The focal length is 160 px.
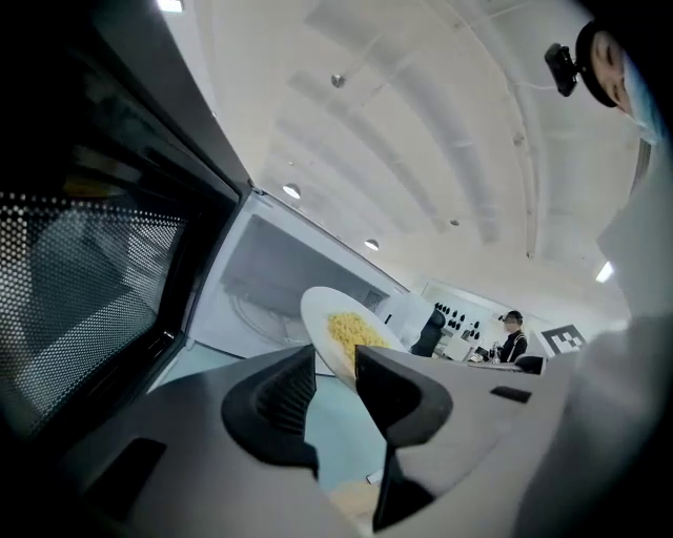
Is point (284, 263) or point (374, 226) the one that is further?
point (374, 226)

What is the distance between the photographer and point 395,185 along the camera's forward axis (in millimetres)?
3661

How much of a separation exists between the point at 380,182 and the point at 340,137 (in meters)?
1.53

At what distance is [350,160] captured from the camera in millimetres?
3508

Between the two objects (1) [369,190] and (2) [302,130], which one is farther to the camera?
(1) [369,190]

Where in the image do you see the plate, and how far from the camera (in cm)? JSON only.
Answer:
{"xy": [319, 313], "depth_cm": 14.1}

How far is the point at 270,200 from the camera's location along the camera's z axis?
0.616 feet

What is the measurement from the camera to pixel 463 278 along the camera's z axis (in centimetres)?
491.3

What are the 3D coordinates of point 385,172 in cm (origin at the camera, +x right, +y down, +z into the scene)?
(121.0, -234.1, 343.2)

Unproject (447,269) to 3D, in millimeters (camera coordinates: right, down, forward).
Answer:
(4227, 30, 5293)

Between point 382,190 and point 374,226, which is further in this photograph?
point 374,226

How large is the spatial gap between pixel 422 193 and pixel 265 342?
14.515ft

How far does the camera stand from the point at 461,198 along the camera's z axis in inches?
112.16

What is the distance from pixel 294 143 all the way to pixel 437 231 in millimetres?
4872

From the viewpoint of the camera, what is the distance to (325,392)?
0.884ft

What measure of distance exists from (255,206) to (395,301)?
0.31m

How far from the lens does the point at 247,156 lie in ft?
10.47

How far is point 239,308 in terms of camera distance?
0.28 meters
